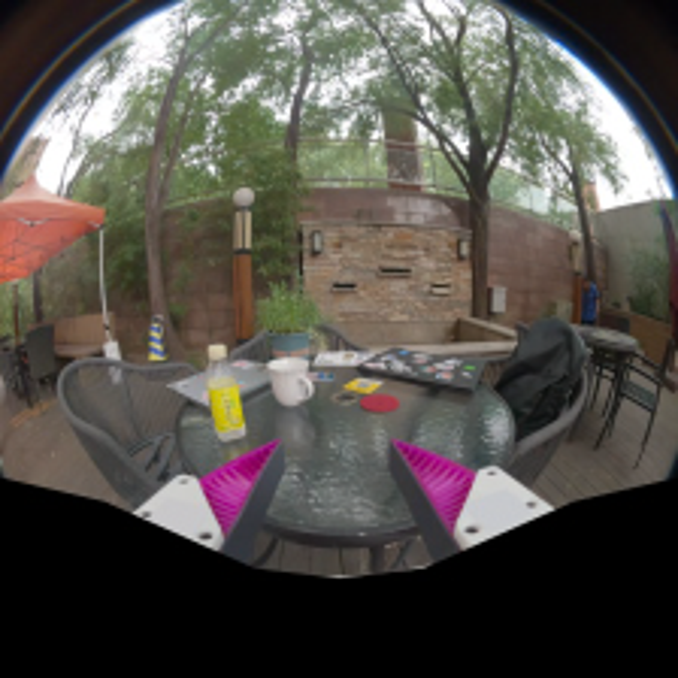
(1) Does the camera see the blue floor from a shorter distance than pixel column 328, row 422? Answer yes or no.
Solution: This photo doesn't show any blue floor.
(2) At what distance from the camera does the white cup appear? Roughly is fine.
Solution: 2 feet
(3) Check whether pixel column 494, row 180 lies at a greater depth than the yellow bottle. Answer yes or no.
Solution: yes
